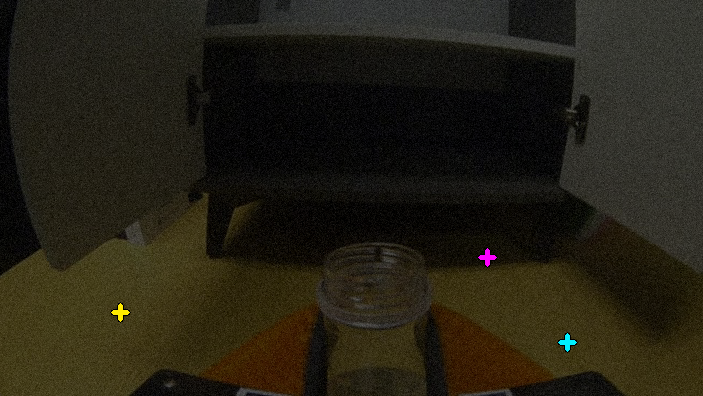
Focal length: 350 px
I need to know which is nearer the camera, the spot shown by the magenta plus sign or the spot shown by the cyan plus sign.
The nearer to the camera, of the spot shown by the magenta plus sign and the spot shown by the cyan plus sign, is the spot shown by the cyan plus sign.
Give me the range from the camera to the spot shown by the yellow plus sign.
The distance from the camera to the spot shown by the yellow plus sign is 13.7 inches.
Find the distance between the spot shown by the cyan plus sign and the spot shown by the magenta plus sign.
The real-world distance between the spot shown by the cyan plus sign and the spot shown by the magenta plus sign is approximately 8.2 inches.
